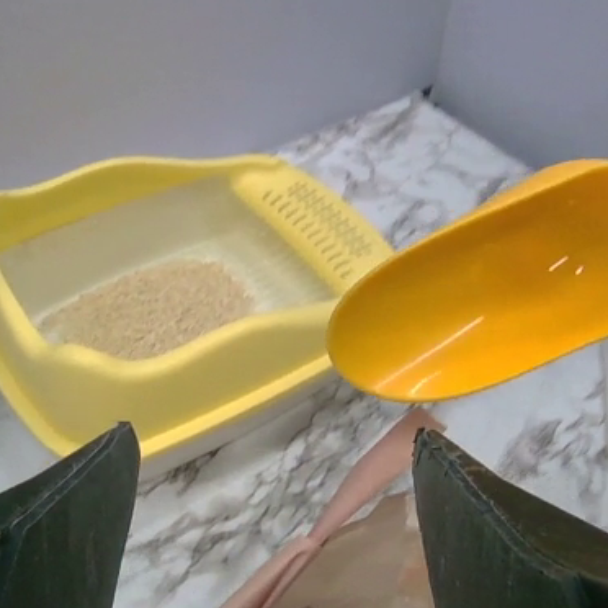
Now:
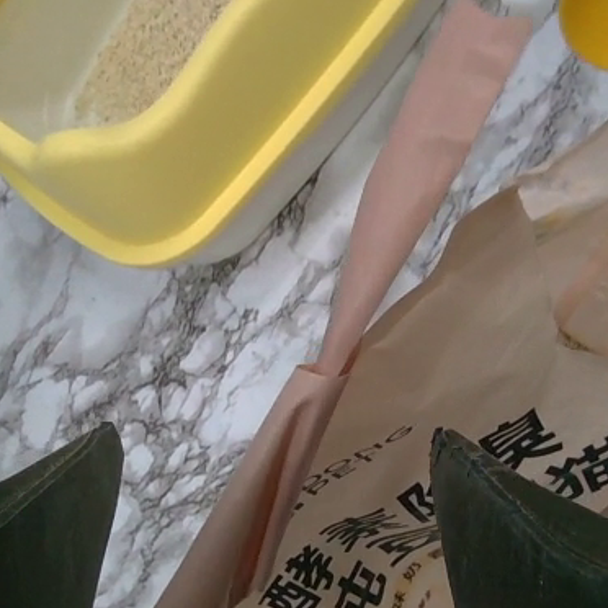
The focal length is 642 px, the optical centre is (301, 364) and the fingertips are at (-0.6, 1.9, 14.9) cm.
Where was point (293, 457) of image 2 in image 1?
[276, 591]
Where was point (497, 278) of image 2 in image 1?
[378, 543]
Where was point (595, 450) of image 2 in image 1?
out of view
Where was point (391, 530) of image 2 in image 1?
out of view
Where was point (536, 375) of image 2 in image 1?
out of view
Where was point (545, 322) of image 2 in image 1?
[394, 577]
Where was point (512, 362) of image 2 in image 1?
[373, 592]
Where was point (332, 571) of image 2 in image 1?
out of view
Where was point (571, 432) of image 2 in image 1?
out of view
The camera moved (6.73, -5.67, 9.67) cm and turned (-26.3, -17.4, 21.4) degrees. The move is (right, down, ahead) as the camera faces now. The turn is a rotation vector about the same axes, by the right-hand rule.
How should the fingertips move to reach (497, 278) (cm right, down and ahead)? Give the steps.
Same point in image 1: (378, 543)
Lens distortion: small
Corrected for the turn = (378, 543) rotated by (26.3, 17.4, -21.4) degrees = (597, 166)
Parallax in y = 166 − 278 = -112 px
Pixels from centre = 166 − 364 = -198 px
Depth = (focal length × move down − pixels from centre × move ahead) ÷ parallax = (642 × (-5.67) − (-198) × 9.67) ÷ (-112) = (-3640.14 − (-1914.66)) ÷ (-112) = -1725.48 ÷ (-112) = 15.4 cm
Right of the camera = (x − centre x) × depth ÷ focal length = (497 − 301) × 15.4 ÷ 642 = 4.7 cm
Down from the camera = (y − centre y) × depth ÷ focal length = (278 − 364) × 15.4 ÷ 642 = -2.1 cm
Offset = (right, down, depth) − fingertips = (4.7, -2.1, 15.4) − (-0.6, 1.9, 14.9) = (5.3, -4.0, 0.5) cm
Would the fingertips close on that exact spot? no
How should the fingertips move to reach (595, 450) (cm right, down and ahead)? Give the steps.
Same point in image 1: out of view, so can't triangulate
Depth by eye ≈ 19.0 cm
Right of the camera = (x − centre x) × depth ÷ focal length = (595 − 301) × 19.0 ÷ 642 = 8.7 cm
Down from the camera = (y − centre y) × depth ÷ focal length = (450 − 364) × 19.0 ÷ 642 = 2.5 cm
Offset = (right, down, depth) − fingertips = (8.7, 2.5, 19.0) − (-0.6, 1.9, 14.9) = (9.3, 0.6, 4.1) cm
Would the fingertips close on that exact spot? no
